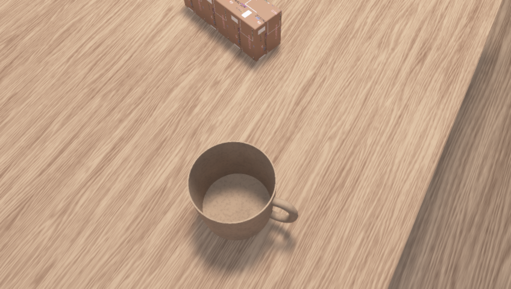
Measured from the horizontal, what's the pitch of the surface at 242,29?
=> 90 deg
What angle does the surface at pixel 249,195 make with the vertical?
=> 90 deg
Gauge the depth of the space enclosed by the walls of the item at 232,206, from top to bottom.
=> 7.8 cm
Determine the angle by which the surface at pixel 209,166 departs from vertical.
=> 3 deg
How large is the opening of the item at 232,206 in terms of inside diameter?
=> 9.5 cm
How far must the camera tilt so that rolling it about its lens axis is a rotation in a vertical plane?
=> 61 deg
